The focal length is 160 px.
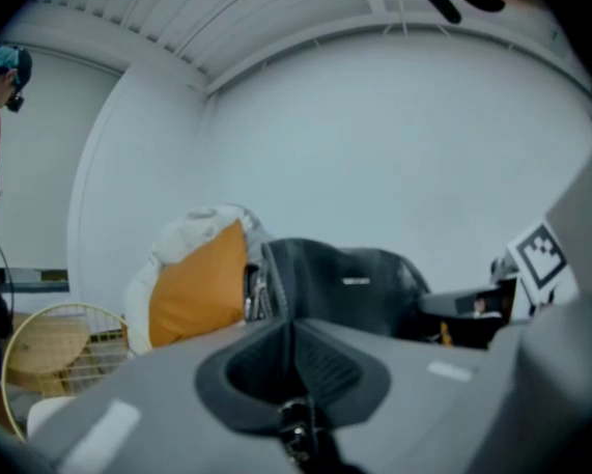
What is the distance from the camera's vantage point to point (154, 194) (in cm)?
105.2

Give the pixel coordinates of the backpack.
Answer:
(354, 286)

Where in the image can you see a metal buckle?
(302, 434)

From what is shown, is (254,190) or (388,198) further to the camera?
(254,190)

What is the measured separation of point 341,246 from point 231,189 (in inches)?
33.12

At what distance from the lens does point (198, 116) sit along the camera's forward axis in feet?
4.336

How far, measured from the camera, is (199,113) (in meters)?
1.326

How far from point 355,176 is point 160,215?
152.9 centimetres

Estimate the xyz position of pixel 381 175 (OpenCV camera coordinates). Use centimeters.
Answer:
(38.6, -27.8, 64.5)

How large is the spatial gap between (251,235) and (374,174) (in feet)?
1.980

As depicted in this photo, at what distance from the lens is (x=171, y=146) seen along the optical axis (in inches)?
44.52

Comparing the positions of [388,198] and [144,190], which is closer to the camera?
[388,198]

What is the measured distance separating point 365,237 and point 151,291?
963mm

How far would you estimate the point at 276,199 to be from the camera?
0.869m

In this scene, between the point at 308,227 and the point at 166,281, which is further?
the point at 308,227

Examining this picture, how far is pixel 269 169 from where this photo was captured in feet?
3.005

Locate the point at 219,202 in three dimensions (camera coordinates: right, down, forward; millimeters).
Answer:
(-570, -260, 1079)

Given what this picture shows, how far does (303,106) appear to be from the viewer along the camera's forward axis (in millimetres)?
865

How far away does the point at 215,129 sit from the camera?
4.154 feet
